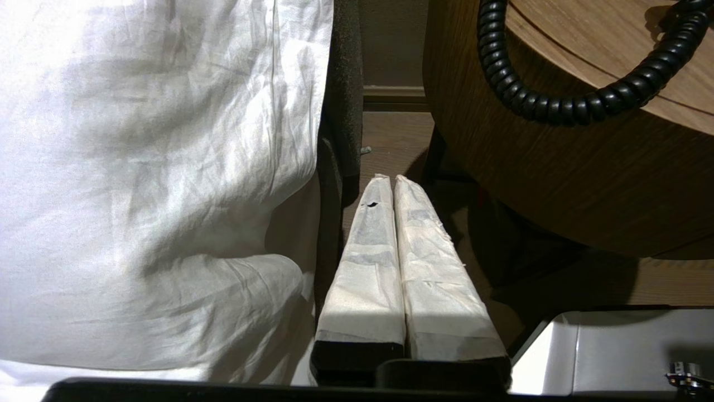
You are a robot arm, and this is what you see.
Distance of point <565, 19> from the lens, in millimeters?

215 millimeters

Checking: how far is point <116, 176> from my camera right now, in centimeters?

15 centimeters

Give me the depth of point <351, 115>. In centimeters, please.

61 centimeters

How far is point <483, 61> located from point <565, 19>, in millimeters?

59 millimeters

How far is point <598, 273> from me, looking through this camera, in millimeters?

734 millimeters

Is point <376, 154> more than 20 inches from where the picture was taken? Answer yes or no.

yes

